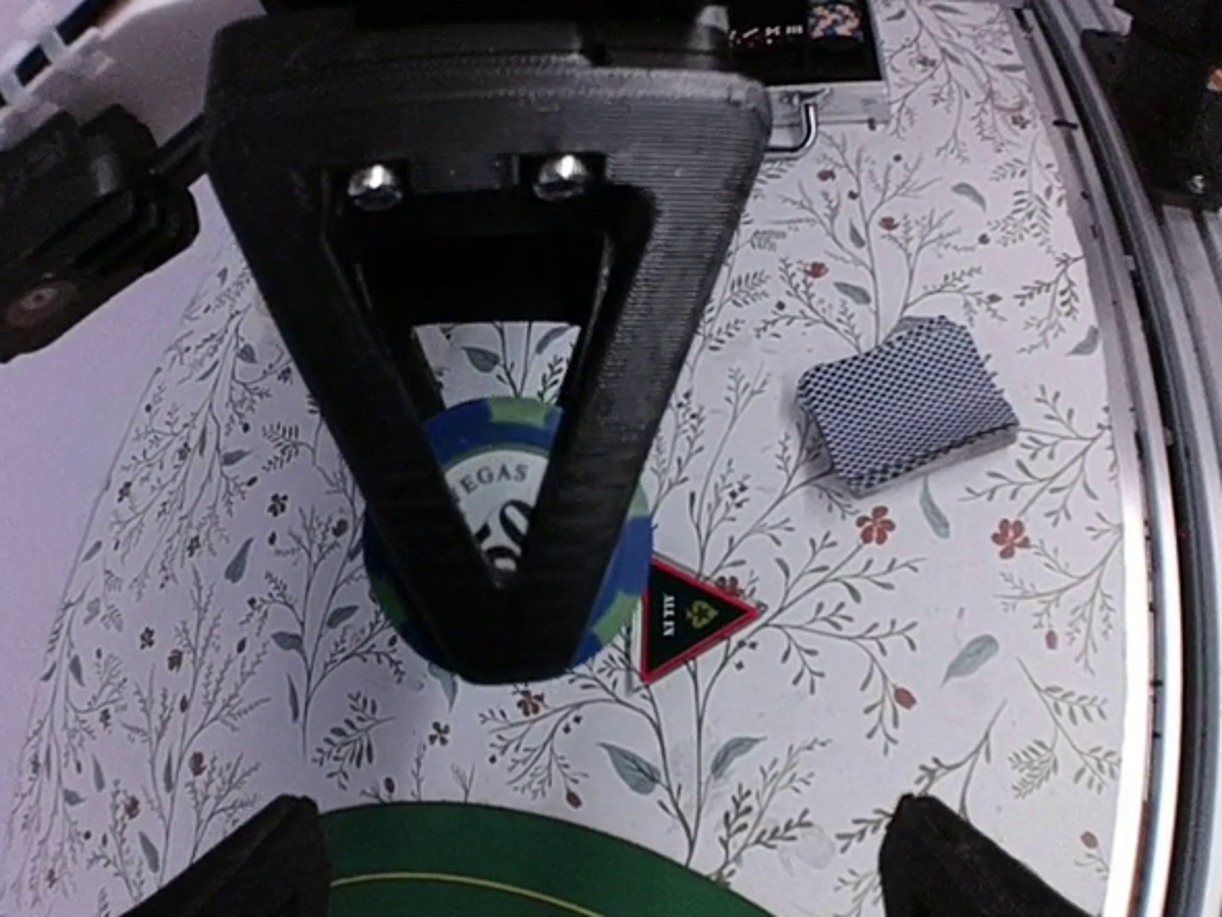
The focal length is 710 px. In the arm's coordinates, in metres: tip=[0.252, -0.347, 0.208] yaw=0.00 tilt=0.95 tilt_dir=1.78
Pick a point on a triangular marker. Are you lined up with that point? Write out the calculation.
Triangular marker: at (693, 617)
Where the gripper would land if it went straight down: (746, 823)
Gap right in the picture ≈ -0.017 m
Gap up in the picture ≈ 0.091 m
Picture right, in the arm's axes = (cos(yaw), sin(yaw)) = (cos(0.00), sin(0.00)) = (1.000, 0.000)
Picture up, in the arm's axes = (-sin(yaw), cos(yaw)) = (0.000, 1.000)
Move = gap right × picture right + gap up × picture up = -0.017 × (1.000, 0.000) + 0.091 × (0.000, 1.000) = (-0.017, 0.091) m
New position = tip + move = (0.252, -0.347) + (-0.017, 0.091) = (0.235, -0.256) m
Length of the move = √((-0.017)² + 0.091²) = 0.093 m
Lined up (within 0.02 m)? 0.093 ≥ 0.02, so no
